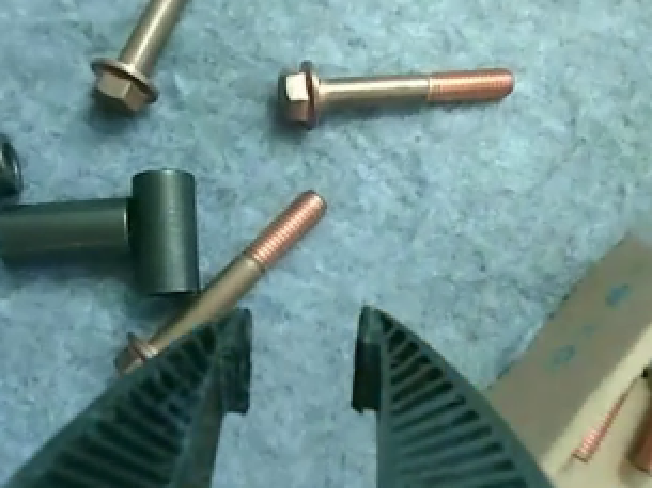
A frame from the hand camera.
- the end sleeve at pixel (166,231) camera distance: 17.7 cm
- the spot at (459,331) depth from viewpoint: 20.4 cm
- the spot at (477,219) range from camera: 20.9 cm
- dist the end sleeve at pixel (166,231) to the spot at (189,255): 1.0 cm
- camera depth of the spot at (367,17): 21.0 cm
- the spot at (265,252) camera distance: 18.9 cm
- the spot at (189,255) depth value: 18.0 cm
